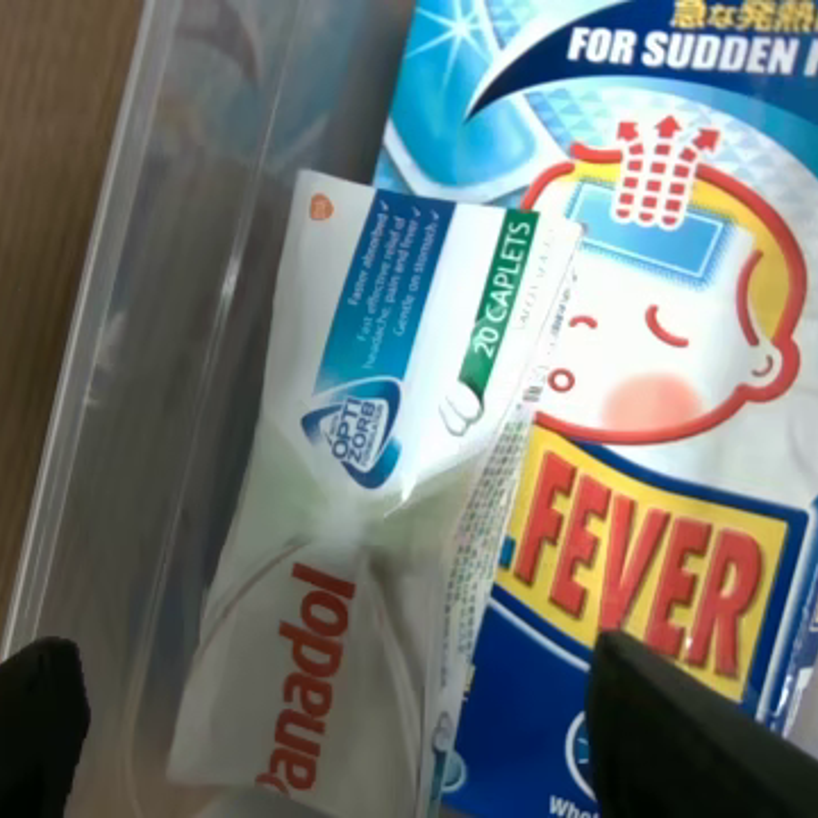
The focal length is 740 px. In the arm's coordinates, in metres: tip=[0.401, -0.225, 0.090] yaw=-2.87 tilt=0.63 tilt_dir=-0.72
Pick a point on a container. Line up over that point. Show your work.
Container: at (146, 519)
Spot straight below the gripper: (374, 624)
Error right in the image ≈ -0.089 m
Error up in the image ≈ 0.008 m
Image right, in the arm's axes = (cos(yaw), sin(yaw)) = (cos(-2.87), sin(-2.87)) = (-0.963, -0.268)
Image up, in the arm's axes = (-sin(yaw), cos(yaw)) = (0.268, -0.963)
Move = error right × image right + error up × image up = -0.089 × (-0.963, -0.268) + 0.008 × (0.268, -0.963) = (0.088, 0.016) m
New position = tip + move = (0.401, -0.225) + (0.088, 0.016) = (0.489, -0.209) m
Distance to move = √(0.088² + 0.016²) = 0.089 m
Lined up to begin with (within 0.02 m)? 0.089 ≥ 0.02, so no
